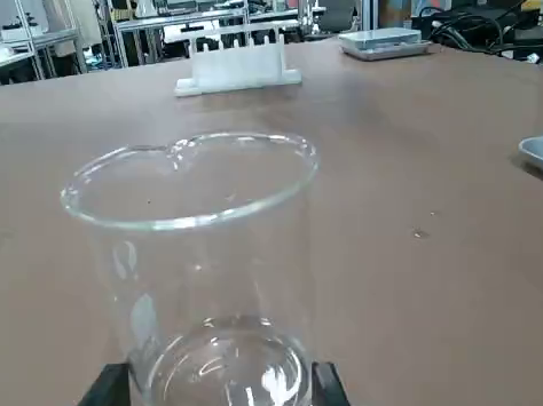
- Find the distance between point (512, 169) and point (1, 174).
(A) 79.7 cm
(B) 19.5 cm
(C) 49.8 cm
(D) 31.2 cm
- (C) 49.8 cm
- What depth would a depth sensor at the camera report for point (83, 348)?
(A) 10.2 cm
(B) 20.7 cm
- (B) 20.7 cm
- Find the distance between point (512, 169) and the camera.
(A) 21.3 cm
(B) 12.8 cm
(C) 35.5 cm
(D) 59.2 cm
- (C) 35.5 cm
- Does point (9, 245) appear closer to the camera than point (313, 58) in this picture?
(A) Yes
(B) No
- (A) Yes
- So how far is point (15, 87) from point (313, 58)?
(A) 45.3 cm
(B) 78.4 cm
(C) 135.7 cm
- (B) 78.4 cm
